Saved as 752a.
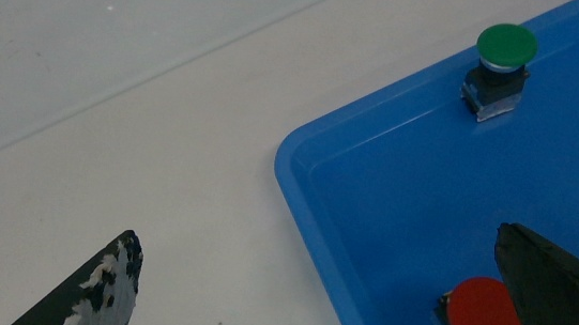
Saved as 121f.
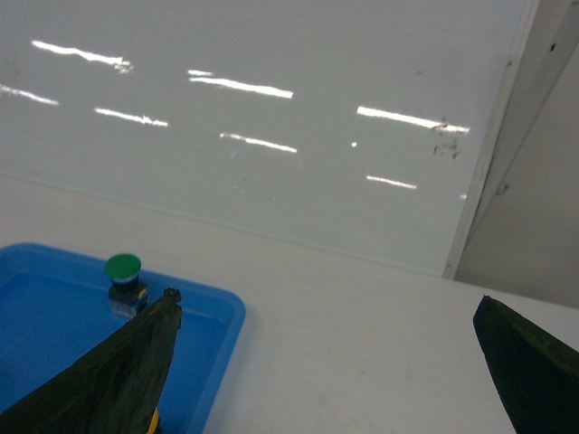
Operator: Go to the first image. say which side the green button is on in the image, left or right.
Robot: Right
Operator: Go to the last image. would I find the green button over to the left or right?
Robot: Left
